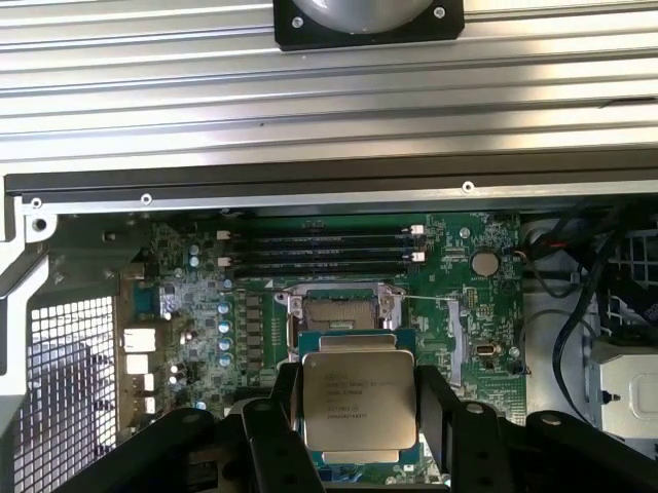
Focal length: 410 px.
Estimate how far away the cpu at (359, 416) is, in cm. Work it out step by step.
Real size ≈ 4.4 cm
Edge pixels: (357, 333), (361, 462)
Apparent size = sqrt((361 - 357)^2 + (462 - 333)^2) = 129 px
Distance from the camera = focal length * real size / apparent size = 410 * 4.4 / 129 = 14.0 cm
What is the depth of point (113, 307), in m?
0.294
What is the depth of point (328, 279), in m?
0.324
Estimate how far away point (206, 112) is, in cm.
35.6
